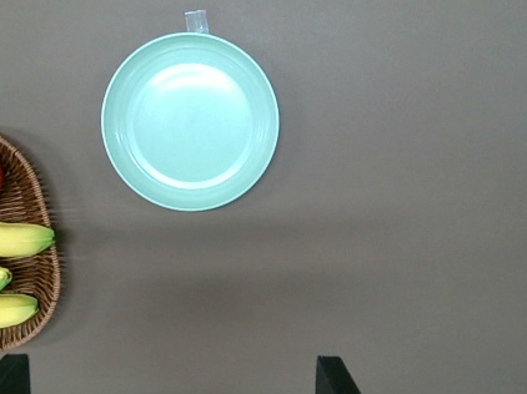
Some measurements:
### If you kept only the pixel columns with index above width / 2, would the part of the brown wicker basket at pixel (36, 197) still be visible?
no

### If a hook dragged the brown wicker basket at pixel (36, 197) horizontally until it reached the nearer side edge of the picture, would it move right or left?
left

